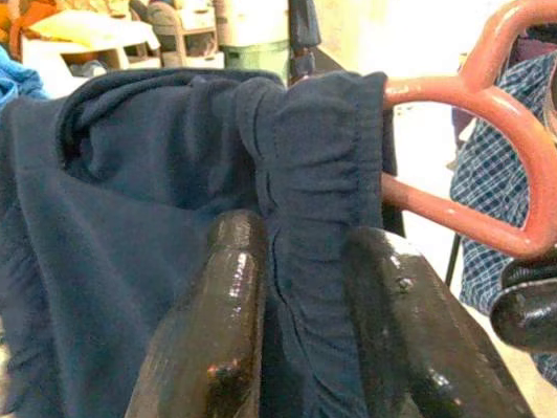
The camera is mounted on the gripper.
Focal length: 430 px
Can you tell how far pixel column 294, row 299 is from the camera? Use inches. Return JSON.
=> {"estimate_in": 5.3}
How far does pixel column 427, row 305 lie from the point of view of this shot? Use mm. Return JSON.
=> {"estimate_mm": 65}
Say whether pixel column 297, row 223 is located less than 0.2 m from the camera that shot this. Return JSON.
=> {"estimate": true}
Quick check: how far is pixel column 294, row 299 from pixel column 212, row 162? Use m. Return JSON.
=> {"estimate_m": 0.056}
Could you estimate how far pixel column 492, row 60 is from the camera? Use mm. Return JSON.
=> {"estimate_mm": 106}
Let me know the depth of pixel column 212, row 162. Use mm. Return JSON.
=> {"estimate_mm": 152}
